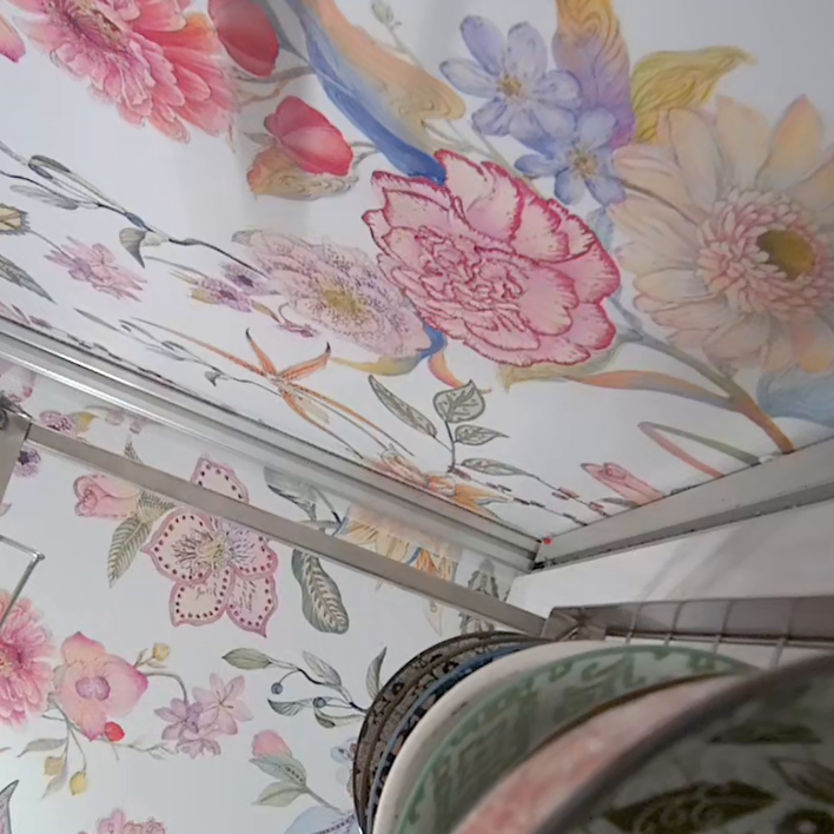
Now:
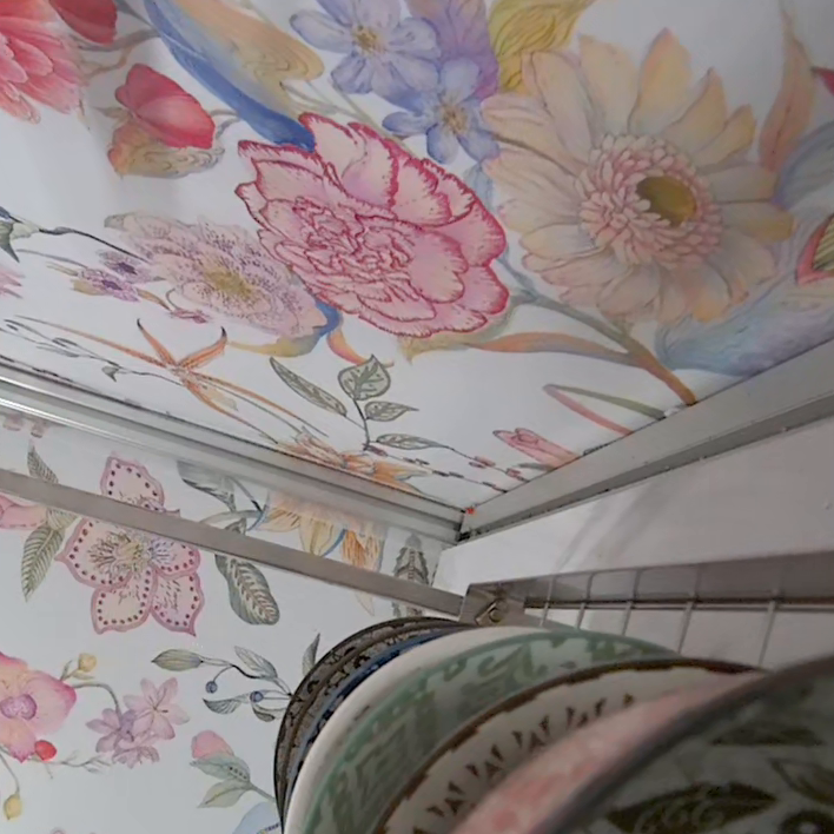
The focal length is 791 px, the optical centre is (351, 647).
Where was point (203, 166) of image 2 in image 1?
[335, 192]
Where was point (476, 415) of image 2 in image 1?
[566, 446]
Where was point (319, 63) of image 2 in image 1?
[462, 105]
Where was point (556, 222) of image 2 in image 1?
[672, 266]
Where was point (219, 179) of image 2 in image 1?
[349, 205]
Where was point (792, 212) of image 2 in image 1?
out of view
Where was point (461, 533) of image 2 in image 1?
[535, 562]
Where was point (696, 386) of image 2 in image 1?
[795, 435]
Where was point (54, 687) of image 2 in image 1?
[128, 672]
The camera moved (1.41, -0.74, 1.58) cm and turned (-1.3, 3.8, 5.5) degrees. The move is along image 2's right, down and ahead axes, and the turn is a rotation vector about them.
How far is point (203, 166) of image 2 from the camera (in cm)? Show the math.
Same point in image 1: (335, 192)
Lens distortion: small, but non-square pixels can throw off triangulation
Depth ≈ 34.0 cm
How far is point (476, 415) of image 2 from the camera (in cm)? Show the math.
Same point in image 1: (566, 446)
Lens distortion: small, but non-square pixels can throw off triangulation
Depth ≈ 52.2 cm
